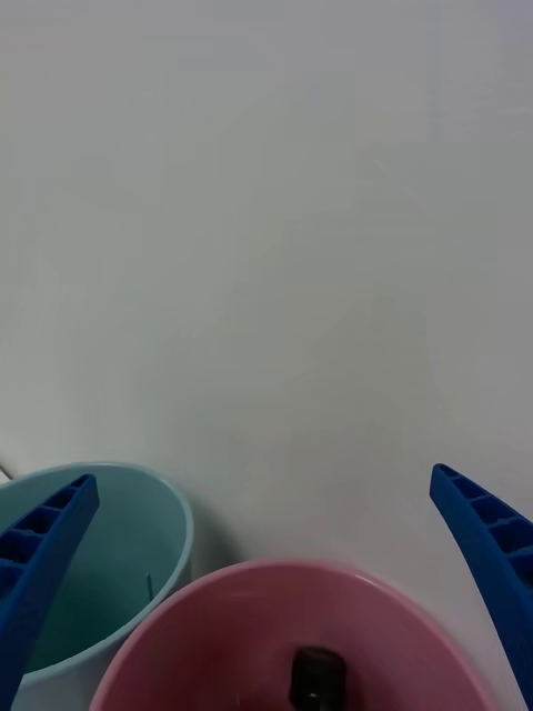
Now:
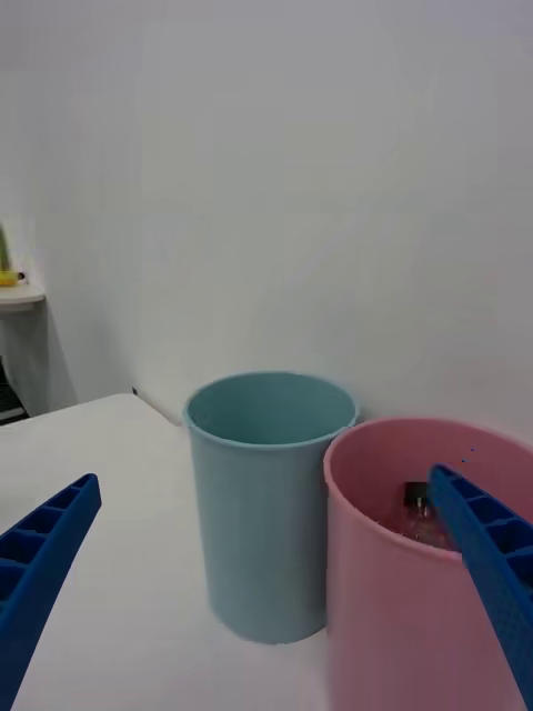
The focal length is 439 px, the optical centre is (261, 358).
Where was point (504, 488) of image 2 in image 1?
[401, 672]
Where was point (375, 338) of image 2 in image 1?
[220, 422]
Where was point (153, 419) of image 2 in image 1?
out of view
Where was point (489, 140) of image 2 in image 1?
[353, 131]
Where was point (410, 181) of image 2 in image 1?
[243, 195]
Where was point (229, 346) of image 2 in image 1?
[59, 401]
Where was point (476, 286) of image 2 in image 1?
[348, 369]
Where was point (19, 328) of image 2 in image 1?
out of view
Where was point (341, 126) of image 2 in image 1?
[144, 101]
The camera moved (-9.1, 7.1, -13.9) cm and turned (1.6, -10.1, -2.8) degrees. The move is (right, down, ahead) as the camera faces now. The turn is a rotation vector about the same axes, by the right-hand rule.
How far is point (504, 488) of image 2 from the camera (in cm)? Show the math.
Match in image 1: (401, 672)
Lens distortion: small
Corrected for the turn = (401, 672) rotated by (-1.6, 10.1, 2.8) degrees = (479, 725)
Shift in y = 725 - 488 = 237 px
Pixels from centre = 725 - 358 = 367 px
Depth = (focal length * move down - pixels from centre * move ahead) / shift = (439 * 7.1 - 367 * (-13.9)) / 237 = (3116.9 - (-5101.3)) / 237 = 8218.2 / 237 = 34.7 cm
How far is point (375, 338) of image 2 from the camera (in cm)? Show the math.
Match in image 1: (220, 422)
Lens distortion: small
Corrected for the turn = (220, 422) rotated by (-1.6, 10.1, 2.8) degrees = (294, 434)
Shift in y = 434 - 338 = 96 px
Pixels from centre = 434 - 358 = 76 px
Depth = (focal length * move down - pixels from centre * move ahead) / shift = (439 * 7.1 - 76 * (-13.9)) / 96 = (3116.9 - (-1056.4)) / 96 = 4173.3 / 96 = 43.5 cm
